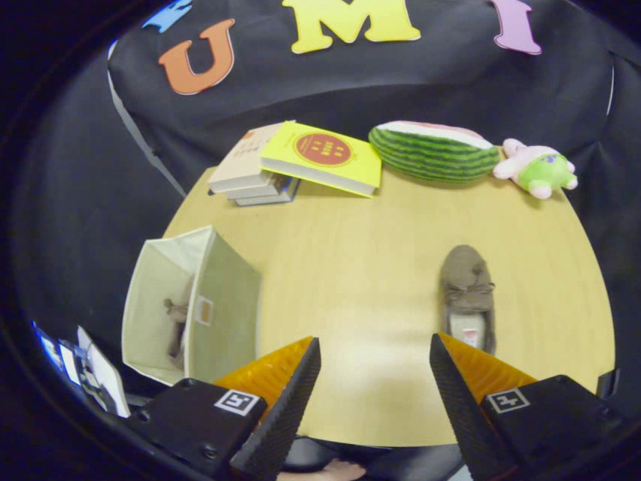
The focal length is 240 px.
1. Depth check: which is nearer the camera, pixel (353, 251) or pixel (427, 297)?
Pixel (427, 297)
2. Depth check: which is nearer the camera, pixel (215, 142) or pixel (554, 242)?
Pixel (554, 242)
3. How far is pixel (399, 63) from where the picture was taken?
44.7 centimetres
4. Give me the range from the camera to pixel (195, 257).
43.0 centimetres
